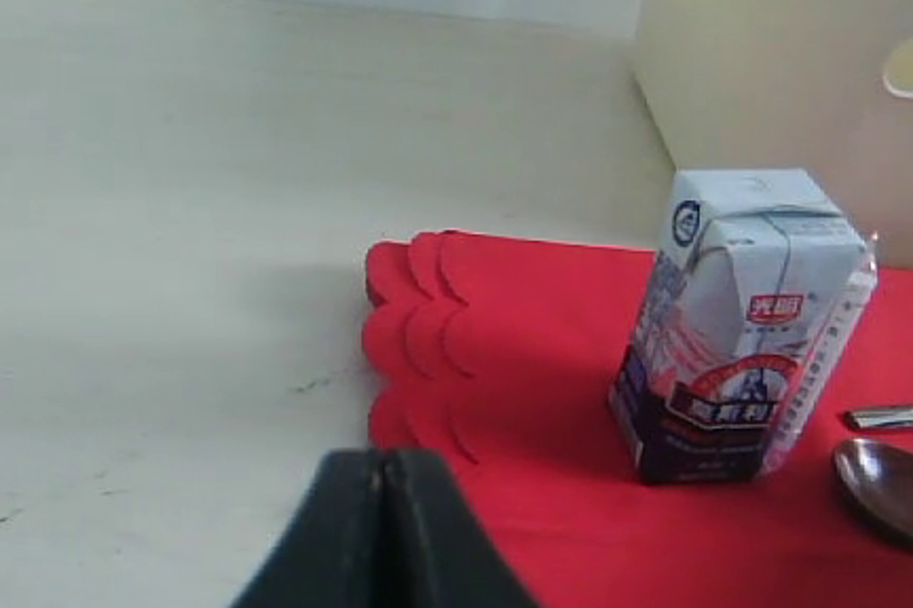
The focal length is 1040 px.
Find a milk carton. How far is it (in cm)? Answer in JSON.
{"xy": [761, 279], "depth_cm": 29.5}
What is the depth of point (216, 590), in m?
0.31
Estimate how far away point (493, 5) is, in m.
0.68
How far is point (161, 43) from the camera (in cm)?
61.2
